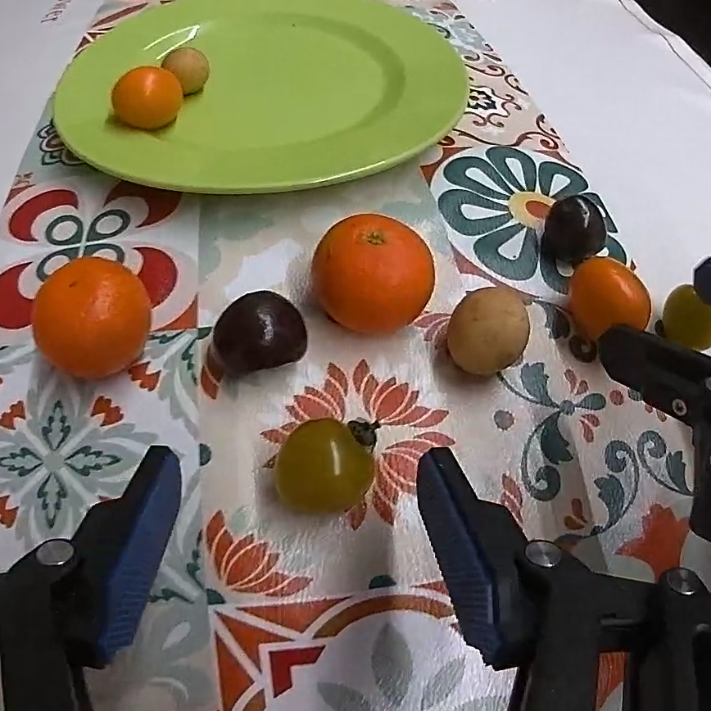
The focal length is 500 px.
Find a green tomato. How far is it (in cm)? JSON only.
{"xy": [326, 466], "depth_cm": 12.5}
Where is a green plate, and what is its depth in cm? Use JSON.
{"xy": [305, 100], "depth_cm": 23.8}
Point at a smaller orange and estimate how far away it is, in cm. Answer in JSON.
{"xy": [610, 298], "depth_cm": 15.3}
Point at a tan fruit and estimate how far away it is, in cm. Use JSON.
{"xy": [487, 331], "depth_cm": 14.8}
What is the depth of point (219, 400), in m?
0.159
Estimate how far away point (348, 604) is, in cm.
12.6
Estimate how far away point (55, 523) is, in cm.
13.6
